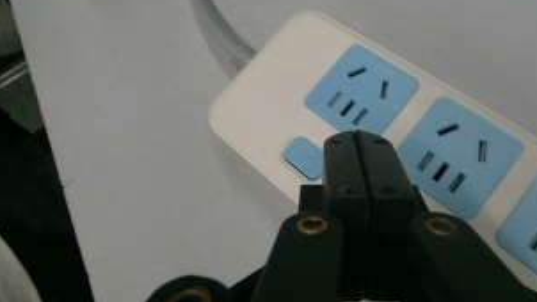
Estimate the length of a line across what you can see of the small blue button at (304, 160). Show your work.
True span ~ 1.1 cm
Opposite edges: (298, 169), (315, 146)
Apparent span = sqrt((315 - 298)**2 + (169 - 146)**2) = 29 px
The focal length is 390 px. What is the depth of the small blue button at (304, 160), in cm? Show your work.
Distance = focal length * true span / apparent span = 390 * 1.1 / 29 = 14.8 cm
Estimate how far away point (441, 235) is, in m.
0.065
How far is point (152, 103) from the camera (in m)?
0.210
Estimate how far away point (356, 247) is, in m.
0.073
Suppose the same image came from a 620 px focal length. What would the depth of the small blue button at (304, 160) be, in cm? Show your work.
Distance = focal length * true span / apparent span = 620 * 1.1 / 29 = 23.5 cm
